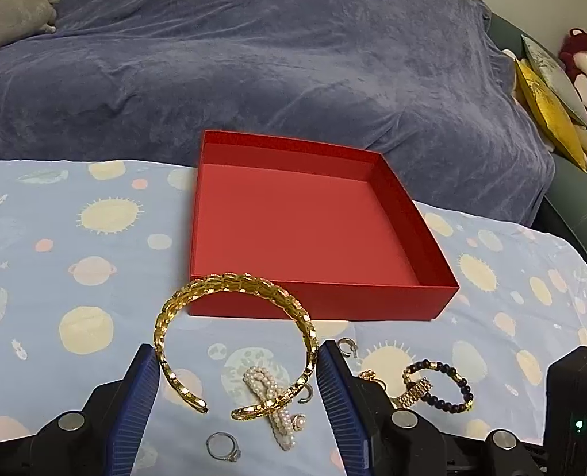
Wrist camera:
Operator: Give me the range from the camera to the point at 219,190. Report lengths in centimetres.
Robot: Around 41.0 centimetres.
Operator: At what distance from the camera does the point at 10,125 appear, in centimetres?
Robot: Depth: 66.3 centimetres.
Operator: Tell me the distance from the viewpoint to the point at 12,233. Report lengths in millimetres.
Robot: Maybe 278 millimetres.
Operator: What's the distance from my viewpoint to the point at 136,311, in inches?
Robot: I'd say 10.3 inches.
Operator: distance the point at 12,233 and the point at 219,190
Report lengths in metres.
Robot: It comes to 0.240 metres.
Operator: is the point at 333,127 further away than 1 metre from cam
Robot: No.
